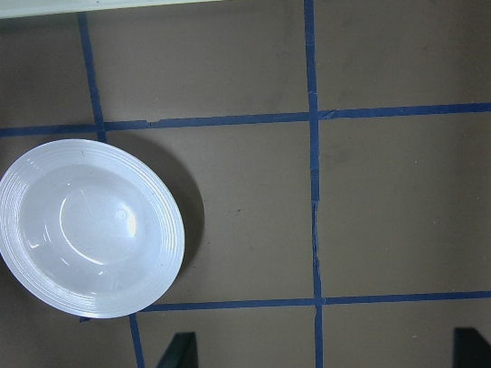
Q: Does the end effector have to travel left to line up with the plate located at (93, 233)? (yes/no)
A: Yes.
Q: Give the depth of the plate located at (93, 233) relative to the camera. In cm, please.
A: About 51.2 cm.
